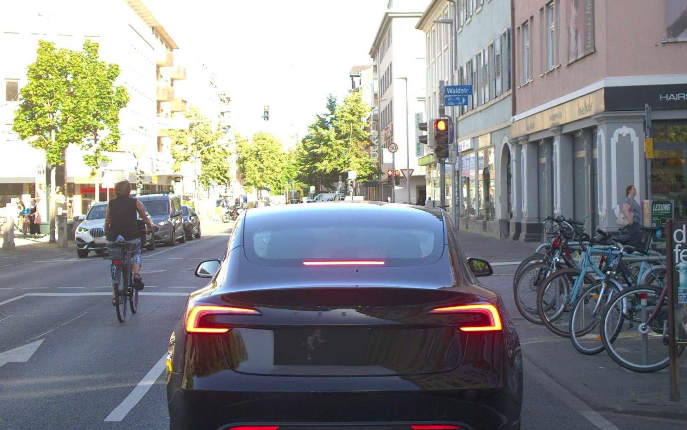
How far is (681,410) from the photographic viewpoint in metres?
8.35

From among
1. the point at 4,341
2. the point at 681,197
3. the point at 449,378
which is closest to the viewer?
the point at 449,378

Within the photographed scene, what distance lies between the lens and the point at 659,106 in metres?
25.0

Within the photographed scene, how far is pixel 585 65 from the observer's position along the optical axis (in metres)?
30.6

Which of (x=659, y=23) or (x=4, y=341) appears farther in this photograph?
(x=659, y=23)

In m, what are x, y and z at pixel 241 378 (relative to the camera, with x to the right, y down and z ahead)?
(-0.46, 0.77, 5.66)

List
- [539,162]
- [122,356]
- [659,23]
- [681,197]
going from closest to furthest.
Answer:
[122,356] → [659,23] → [681,197] → [539,162]

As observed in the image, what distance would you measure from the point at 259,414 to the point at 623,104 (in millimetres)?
22680

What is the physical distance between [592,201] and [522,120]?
767 centimetres

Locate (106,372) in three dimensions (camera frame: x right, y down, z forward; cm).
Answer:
(-205, 140, 1069)

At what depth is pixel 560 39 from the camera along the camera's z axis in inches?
1345

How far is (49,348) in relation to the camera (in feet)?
40.5

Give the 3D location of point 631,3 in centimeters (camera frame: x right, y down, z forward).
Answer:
(643, -455, 2713)

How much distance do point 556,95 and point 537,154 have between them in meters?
3.15

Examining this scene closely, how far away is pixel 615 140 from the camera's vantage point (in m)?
27.3

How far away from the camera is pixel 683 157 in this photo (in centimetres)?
3222

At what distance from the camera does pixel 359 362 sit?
18.8 feet

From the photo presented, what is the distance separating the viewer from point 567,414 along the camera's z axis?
27.8ft

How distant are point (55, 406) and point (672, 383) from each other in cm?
472

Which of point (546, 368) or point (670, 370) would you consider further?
point (546, 368)

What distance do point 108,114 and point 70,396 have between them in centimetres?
4499

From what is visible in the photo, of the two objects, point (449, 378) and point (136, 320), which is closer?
point (449, 378)

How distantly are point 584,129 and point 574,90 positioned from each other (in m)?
1.66
